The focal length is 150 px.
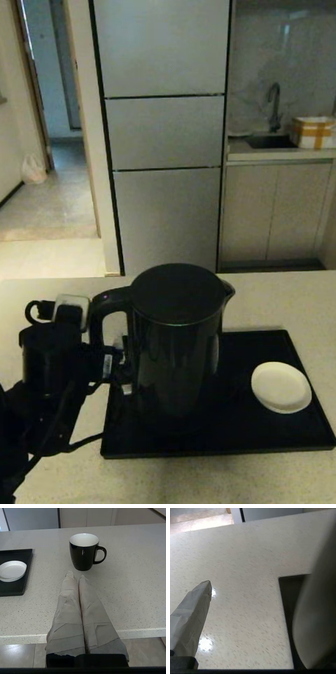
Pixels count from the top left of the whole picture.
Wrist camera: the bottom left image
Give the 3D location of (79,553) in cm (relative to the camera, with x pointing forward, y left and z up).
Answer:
(43.7, 1.1, 11.1)

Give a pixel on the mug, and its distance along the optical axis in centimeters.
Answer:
(84,551), 43.2 centimeters

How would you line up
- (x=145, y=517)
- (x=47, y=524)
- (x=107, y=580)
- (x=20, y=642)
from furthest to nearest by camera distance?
(x=47, y=524), (x=145, y=517), (x=107, y=580), (x=20, y=642)

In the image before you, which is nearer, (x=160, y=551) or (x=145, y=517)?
(x=160, y=551)

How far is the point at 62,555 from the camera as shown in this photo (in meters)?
0.538

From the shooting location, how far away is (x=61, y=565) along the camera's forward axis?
0.495 metres

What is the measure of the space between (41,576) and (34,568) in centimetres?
5.5

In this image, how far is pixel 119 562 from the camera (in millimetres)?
526

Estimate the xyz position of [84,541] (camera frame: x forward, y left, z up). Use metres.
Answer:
(0.484, -0.005, 0.160)

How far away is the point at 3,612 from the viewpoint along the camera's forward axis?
0.353 m

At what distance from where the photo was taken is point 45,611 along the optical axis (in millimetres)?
364

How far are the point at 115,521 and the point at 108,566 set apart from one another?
1.671 metres

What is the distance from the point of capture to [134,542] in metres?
0.634

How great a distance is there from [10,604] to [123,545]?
18.78 inches

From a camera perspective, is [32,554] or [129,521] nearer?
[32,554]

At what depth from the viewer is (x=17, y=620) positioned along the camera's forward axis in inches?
13.39

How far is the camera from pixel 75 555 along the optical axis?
449 mm

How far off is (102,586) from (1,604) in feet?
0.923
